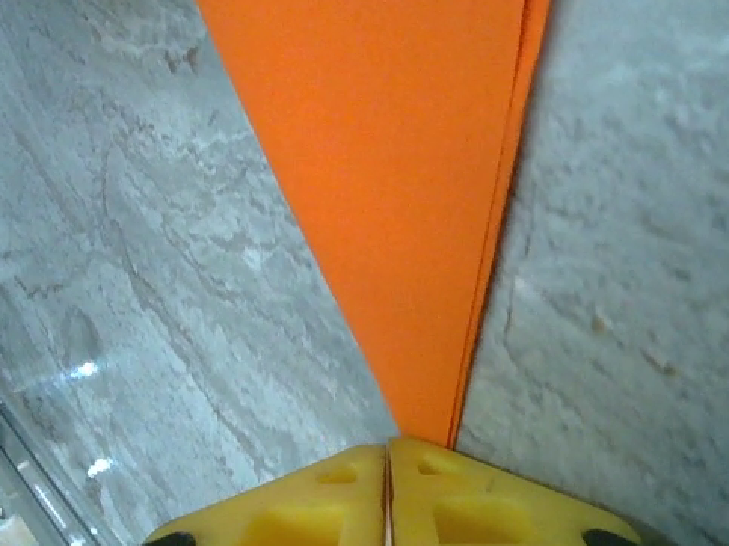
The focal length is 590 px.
Comparing the surface at (551, 519) with the surface at (314, 267), the nearer to the camera is the surface at (551, 519).
The camera sees the surface at (658, 540) at a depth of 2.7 inches.
Seen from the camera, the surface at (116, 501) lies at a depth of 8.0 inches.
The segment joining the surface at (88, 411) and the surface at (658, 540) has a length of 7.1 inches.
